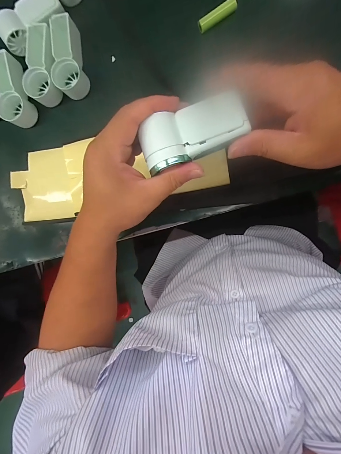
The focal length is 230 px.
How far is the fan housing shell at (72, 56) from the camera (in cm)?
30.7
